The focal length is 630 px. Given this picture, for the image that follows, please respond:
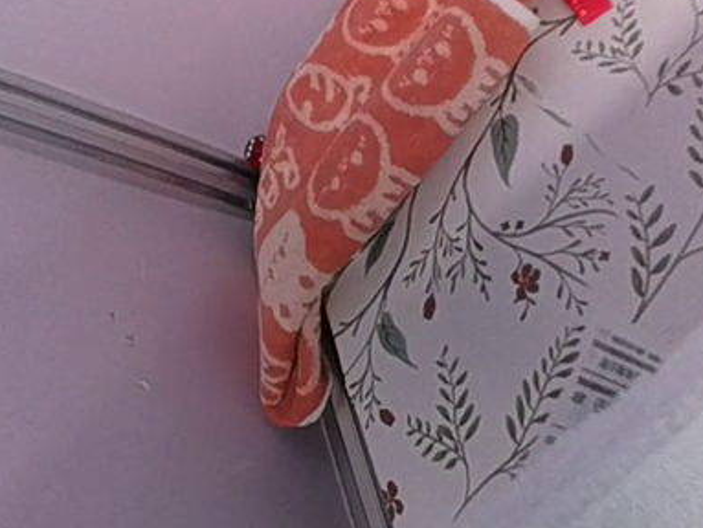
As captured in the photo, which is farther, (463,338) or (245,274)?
(245,274)

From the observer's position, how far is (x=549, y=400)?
8.13 inches

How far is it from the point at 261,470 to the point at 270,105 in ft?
0.765

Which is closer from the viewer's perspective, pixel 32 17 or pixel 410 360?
pixel 410 360

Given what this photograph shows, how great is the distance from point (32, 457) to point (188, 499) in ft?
0.252

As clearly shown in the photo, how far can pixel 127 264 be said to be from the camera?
344 mm

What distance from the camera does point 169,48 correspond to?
35.1 centimetres

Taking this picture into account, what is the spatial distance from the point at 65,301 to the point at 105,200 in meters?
0.085

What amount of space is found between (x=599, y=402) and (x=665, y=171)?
8.1 cm

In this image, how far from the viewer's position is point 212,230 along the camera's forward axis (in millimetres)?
411

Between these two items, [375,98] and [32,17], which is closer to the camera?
[375,98]

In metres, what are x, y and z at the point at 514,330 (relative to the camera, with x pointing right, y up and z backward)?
(0.060, -0.024, -0.225)

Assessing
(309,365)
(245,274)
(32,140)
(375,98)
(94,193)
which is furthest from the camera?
(245,274)

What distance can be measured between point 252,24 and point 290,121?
0.250ft

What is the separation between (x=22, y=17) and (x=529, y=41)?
0.883 feet

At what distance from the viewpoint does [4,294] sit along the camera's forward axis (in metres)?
0.274

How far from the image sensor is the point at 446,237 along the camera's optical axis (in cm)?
26.2

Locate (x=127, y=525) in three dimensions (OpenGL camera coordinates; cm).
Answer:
(-9.9, -11.3, -24.5)

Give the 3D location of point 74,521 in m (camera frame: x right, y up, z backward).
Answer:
(-0.118, -0.107, -0.231)

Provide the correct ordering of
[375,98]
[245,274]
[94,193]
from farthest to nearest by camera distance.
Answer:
[245,274] → [94,193] → [375,98]

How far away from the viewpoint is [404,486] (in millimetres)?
245

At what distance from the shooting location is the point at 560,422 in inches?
7.91

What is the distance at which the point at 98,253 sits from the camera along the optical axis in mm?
333
